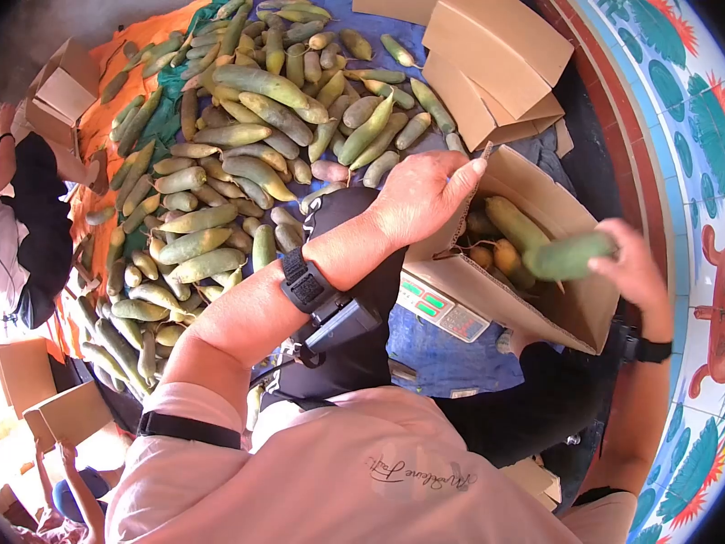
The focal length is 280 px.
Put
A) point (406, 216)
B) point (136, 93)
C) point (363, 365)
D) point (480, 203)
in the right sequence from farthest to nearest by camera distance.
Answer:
point (136, 93) > point (480, 203) > point (363, 365) > point (406, 216)

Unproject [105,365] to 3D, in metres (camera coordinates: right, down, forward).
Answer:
(-0.785, 0.290, 0.543)

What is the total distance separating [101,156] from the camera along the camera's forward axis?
0.658 meters

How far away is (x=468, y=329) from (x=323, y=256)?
632mm

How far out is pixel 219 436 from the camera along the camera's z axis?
17.3 cm

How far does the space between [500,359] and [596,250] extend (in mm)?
642

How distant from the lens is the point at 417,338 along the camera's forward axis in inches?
30.06

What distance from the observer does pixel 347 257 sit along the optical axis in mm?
232

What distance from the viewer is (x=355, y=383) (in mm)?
357

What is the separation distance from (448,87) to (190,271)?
898 millimetres

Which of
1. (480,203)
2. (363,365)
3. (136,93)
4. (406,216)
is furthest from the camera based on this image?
(136,93)

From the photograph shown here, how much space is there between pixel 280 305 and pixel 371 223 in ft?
0.344

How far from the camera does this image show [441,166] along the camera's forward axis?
0.227 metres

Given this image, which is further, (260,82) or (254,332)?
(260,82)

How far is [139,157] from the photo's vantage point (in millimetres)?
640

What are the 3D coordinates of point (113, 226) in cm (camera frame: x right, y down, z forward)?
(-85.4, -15.7, 66.6)

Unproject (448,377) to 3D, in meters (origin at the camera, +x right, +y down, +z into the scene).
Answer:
(0.261, 0.318, 0.776)

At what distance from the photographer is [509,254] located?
482mm

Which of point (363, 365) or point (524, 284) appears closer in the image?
point (363, 365)

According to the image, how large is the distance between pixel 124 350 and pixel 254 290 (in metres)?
0.694

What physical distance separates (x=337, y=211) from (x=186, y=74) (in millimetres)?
945

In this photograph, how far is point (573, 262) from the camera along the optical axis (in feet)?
0.963

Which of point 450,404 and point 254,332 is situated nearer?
point 254,332
